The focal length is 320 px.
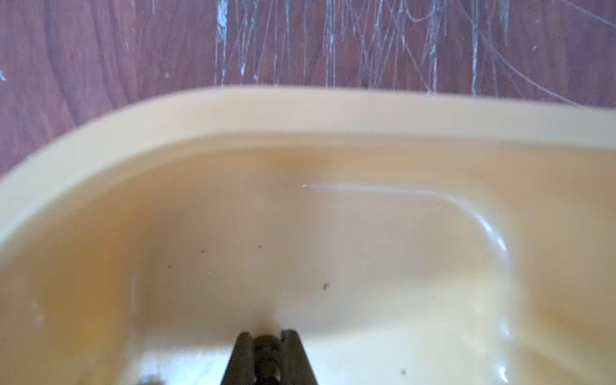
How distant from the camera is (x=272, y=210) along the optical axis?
10.8 cm

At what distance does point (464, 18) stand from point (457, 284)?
0.092 meters

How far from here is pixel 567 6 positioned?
0.132 metres

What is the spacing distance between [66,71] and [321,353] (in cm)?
12.3

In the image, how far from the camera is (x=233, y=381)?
0.074 meters

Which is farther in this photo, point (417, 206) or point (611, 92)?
point (611, 92)

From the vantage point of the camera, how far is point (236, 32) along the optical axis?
0.102 m

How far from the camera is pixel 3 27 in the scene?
0.084m

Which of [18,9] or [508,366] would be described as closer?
[18,9]

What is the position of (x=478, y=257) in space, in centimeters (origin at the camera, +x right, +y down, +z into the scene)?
(6.1, 2.2, 12.8)

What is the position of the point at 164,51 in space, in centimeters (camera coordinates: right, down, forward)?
(-4.7, -4.3, 9.7)

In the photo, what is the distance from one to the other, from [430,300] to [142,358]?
0.336ft

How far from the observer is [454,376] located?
5.25 inches

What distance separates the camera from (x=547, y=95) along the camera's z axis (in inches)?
5.26

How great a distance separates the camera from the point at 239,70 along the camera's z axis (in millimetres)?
103

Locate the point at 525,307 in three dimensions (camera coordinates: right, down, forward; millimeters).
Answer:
(76, 37, 128)

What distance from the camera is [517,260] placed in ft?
0.413

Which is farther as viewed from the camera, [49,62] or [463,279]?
[463,279]

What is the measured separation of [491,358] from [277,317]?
8.3 cm

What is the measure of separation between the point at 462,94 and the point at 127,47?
0.389 feet

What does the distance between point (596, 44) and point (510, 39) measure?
0.121 feet
